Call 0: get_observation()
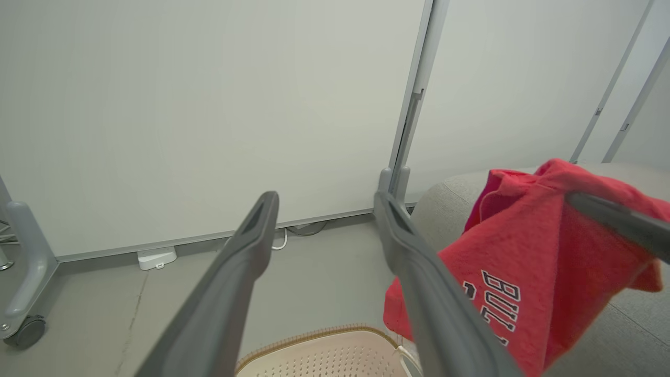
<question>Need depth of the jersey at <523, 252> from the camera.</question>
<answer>It's 161 millimeters away.</answer>
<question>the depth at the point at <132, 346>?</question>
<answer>About 506 millimeters from the camera.</answer>
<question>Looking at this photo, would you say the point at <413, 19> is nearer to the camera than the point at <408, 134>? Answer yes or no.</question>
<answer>yes</answer>
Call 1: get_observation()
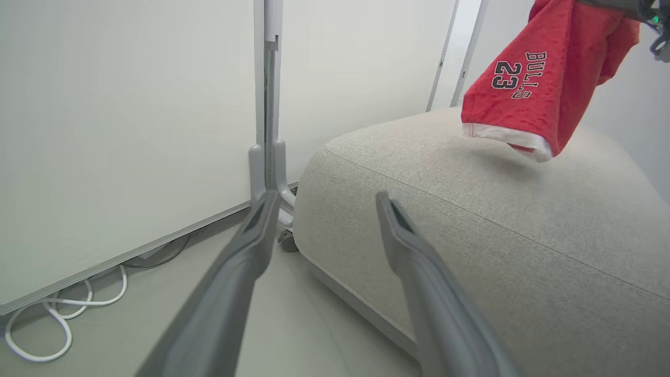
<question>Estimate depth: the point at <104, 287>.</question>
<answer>It's 512 millimeters away.</answer>
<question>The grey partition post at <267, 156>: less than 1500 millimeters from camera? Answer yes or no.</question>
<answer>yes</answer>
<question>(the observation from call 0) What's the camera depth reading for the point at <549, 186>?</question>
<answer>Its depth is about 155 millimeters.</answer>
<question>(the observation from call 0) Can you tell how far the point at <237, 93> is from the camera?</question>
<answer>581 millimeters, roughly.</answer>
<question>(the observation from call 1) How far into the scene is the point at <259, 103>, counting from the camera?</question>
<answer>I'd say 626 millimeters.</answer>
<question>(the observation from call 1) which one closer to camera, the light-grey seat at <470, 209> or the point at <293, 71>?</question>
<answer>The nearer one is the light-grey seat at <470, 209>.</answer>
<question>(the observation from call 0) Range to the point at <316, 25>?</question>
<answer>Roughly 577 millimeters from the viewpoint.</answer>
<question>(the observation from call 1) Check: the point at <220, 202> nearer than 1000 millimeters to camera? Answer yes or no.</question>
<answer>yes</answer>
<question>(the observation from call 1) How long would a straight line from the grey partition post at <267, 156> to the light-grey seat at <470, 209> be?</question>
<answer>They're about 551 millimeters apart.</answer>
